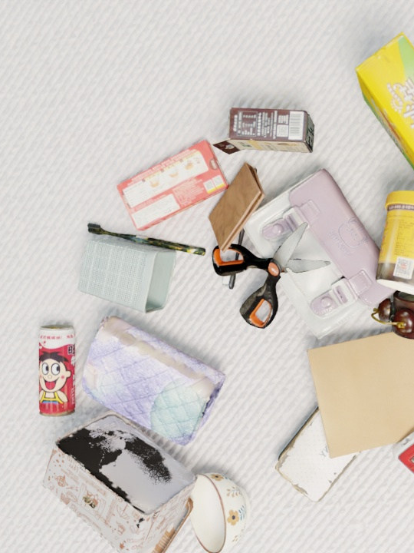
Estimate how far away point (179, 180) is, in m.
1.022
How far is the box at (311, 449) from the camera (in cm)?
101.1
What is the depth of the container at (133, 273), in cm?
102.3
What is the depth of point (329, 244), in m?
0.929
